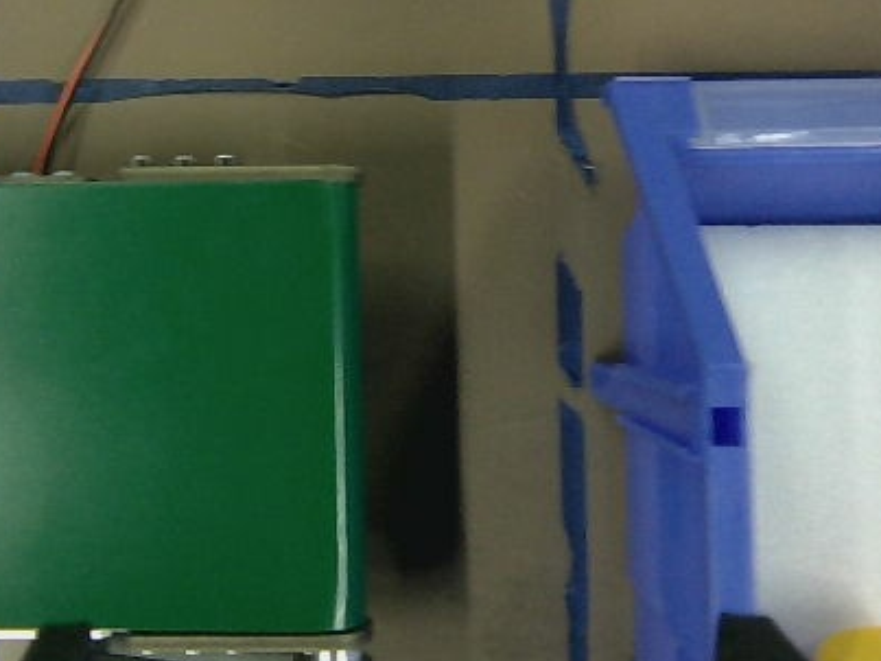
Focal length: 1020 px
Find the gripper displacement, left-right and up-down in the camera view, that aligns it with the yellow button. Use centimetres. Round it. 18 centimeters to the right and 10 centimeters down
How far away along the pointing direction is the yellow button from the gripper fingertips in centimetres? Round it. About 19 centimeters
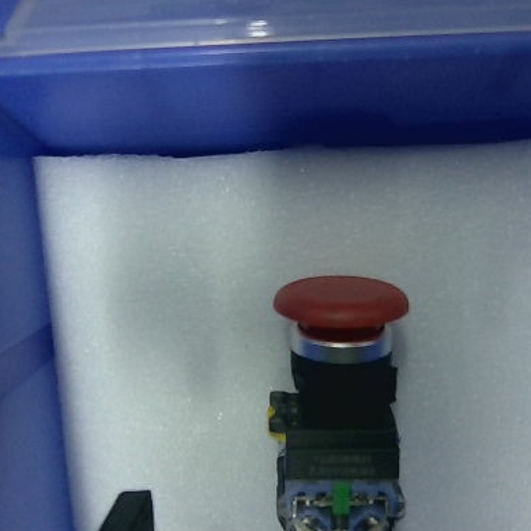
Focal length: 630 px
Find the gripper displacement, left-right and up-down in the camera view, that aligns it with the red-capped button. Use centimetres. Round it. 1 centimeter to the left and 5 centimeters up
